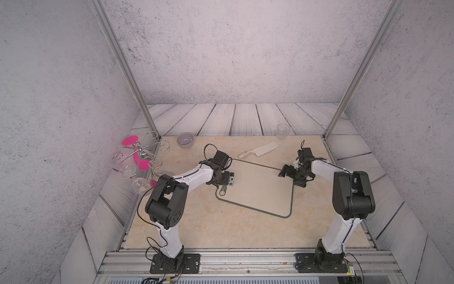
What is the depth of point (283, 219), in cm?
86.7
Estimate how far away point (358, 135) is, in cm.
96.4
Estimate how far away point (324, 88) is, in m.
1.012
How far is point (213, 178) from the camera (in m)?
0.712
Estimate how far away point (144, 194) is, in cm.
49.6
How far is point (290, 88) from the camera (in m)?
1.005
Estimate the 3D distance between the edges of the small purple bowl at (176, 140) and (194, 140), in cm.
11.4
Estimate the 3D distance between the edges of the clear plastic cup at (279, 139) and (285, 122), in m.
0.114
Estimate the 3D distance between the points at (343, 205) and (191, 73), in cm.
89.0
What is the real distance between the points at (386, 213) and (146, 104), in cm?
136.0
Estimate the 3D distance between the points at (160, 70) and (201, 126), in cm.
41.5
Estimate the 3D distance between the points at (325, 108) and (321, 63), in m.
0.304
